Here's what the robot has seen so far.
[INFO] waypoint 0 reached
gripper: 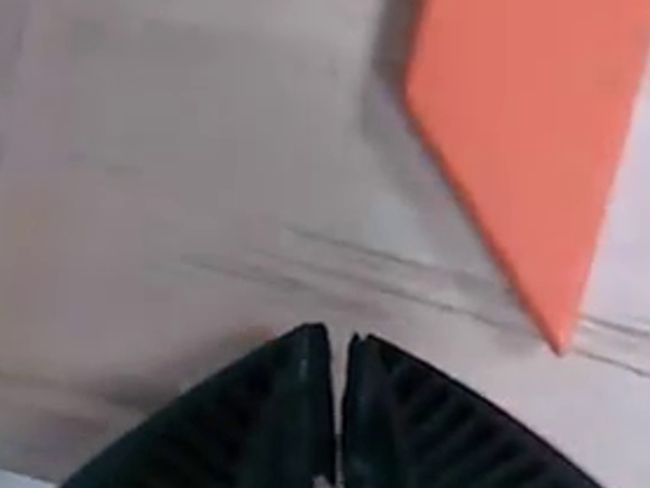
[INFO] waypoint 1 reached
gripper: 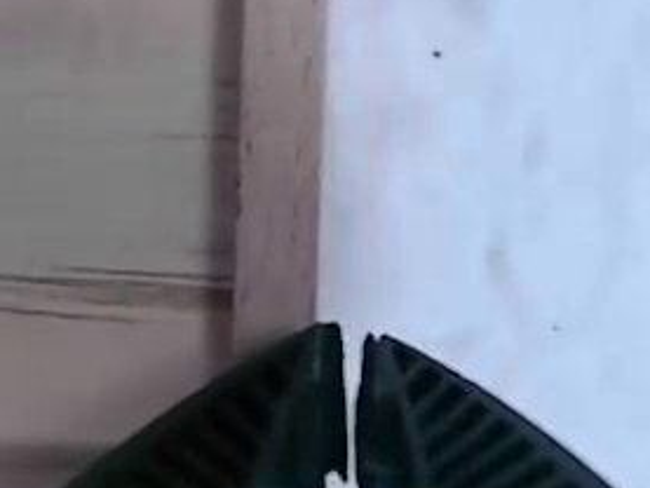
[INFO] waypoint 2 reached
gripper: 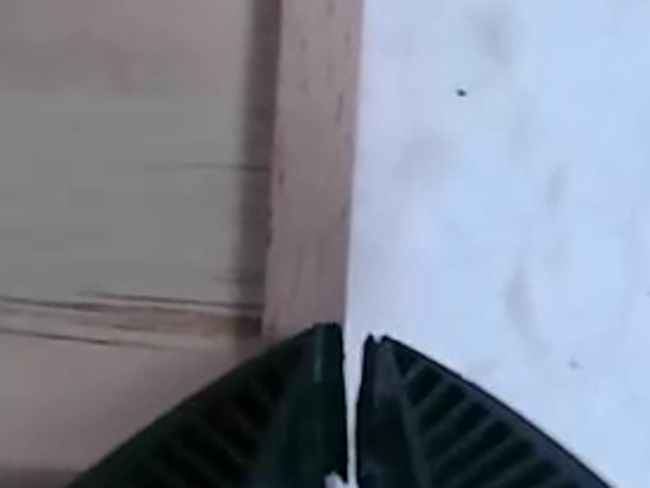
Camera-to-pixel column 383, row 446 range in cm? 11 cm
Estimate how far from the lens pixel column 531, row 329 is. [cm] 14 cm
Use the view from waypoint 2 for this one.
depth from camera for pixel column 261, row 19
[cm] 13 cm
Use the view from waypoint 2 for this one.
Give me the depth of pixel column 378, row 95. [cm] 13 cm
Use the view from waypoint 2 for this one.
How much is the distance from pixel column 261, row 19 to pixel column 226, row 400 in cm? 5 cm
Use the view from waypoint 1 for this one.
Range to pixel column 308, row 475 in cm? 12 cm
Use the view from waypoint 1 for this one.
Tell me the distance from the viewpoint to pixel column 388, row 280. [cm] 13 cm
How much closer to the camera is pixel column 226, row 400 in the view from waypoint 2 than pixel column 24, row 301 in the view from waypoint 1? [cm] 2 cm
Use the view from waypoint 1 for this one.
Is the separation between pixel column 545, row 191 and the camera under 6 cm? no
